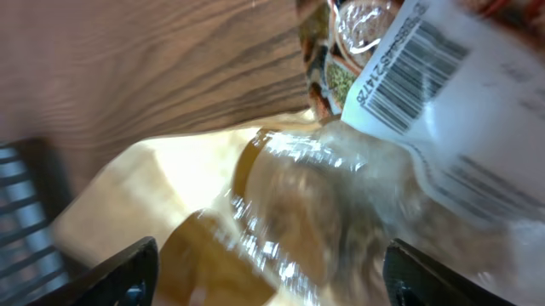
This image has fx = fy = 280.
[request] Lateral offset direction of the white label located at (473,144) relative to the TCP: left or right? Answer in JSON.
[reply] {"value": "right"}
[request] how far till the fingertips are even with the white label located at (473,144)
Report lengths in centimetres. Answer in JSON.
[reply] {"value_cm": 1.7}
